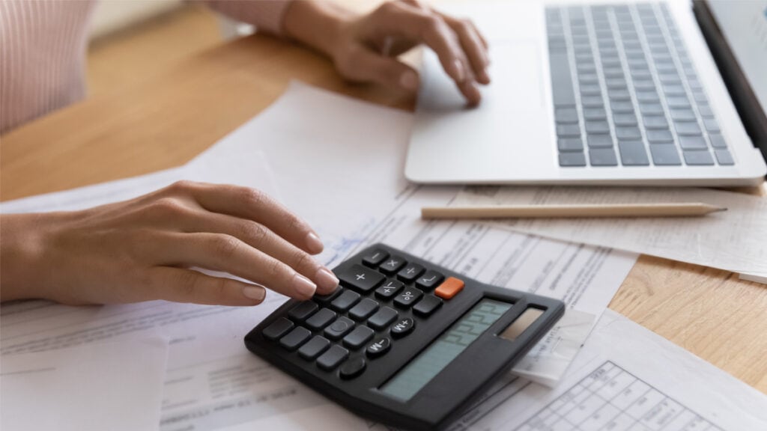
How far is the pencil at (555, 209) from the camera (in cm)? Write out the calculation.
Edges: (420, 212), (726, 209)
Real size across the view ≈ 26.0 cm
Apparent size = √((726 - 420)² + (212 - 209)²) = 306 px
Focal length ≈ 720 px
Distance = focal length × real size / apparent size = 720 × 26.0 / 306 = 61.2 cm
